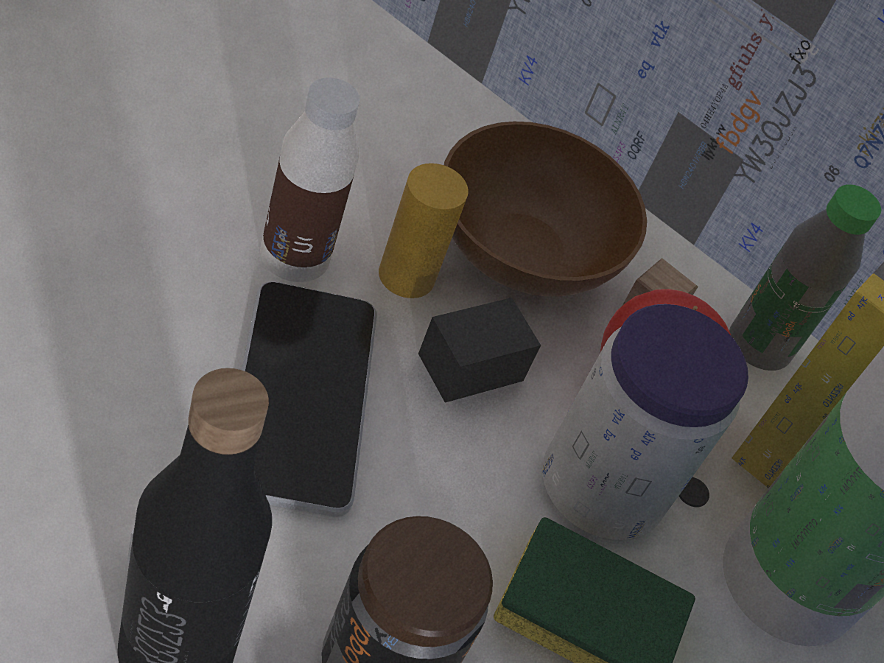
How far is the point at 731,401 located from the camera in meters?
0.736

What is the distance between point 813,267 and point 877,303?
114 mm

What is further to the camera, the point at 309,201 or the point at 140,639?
the point at 309,201

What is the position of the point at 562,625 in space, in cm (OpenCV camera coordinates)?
(6.6, 16.1, 75.7)

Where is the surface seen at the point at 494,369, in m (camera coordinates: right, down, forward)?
(0.033, 0.023, 0.855)

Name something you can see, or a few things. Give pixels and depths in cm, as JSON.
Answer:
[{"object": "jar", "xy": [412, 597], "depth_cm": 65.4}]

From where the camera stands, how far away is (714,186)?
130.8 centimetres

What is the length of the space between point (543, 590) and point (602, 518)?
0.064 meters

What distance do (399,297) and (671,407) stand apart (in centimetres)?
24.1

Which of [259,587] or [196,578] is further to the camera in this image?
[259,587]

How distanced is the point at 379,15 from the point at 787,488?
514 millimetres

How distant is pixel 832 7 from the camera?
3.721ft

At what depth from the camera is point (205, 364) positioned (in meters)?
0.835

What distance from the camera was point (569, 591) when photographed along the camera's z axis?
2.529 ft

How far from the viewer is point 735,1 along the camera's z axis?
1.189m

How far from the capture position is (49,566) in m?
0.731

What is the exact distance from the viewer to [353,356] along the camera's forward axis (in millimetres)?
855

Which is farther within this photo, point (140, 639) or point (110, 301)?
point (110, 301)
